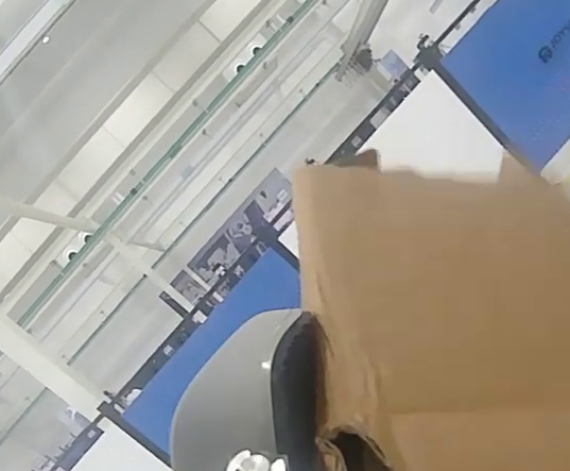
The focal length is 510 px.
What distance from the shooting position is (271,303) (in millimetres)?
3207

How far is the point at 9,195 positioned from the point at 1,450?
2.44 metres

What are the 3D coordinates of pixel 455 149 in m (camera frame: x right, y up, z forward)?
(1.054, 0.525, 3.272)

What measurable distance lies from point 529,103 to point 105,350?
424.4 cm

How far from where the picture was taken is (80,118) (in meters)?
5.38

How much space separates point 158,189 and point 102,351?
1913mm

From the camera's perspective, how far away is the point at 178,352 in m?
3.27

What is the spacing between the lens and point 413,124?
10.747 feet

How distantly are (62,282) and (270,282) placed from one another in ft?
10.37

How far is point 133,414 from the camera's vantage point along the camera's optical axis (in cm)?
323.1

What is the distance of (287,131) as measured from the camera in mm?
6262

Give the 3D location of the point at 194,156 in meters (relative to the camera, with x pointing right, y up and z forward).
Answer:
(-0.999, 0.847, 6.120)

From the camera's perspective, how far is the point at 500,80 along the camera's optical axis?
10.831ft

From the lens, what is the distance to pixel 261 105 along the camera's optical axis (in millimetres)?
6281

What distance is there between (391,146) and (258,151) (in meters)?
2.93

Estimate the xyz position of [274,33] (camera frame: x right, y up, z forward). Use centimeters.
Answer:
(-10.3, 216.1, 622.2)

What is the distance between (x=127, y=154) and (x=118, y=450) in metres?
3.63

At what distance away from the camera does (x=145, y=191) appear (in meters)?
5.92
